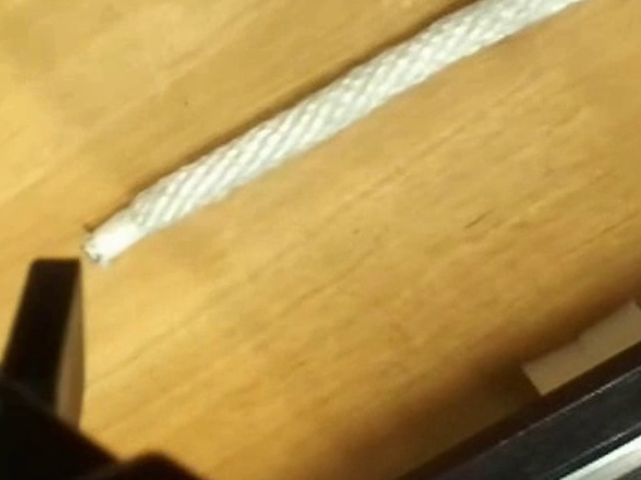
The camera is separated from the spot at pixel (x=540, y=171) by 43.1 centimeters.
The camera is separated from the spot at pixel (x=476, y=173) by 42.9 centimeters.
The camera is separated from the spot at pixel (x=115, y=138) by 41.0 centimeters.
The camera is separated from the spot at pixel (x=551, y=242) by 44.5 centimeters.
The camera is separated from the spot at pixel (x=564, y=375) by 46.0 centimeters.
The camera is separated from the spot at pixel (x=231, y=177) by 41.0 centimeters.
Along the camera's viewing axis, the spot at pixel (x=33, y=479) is 10.1 centimeters out.
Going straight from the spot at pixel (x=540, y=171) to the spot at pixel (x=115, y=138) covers 16.3 centimeters.
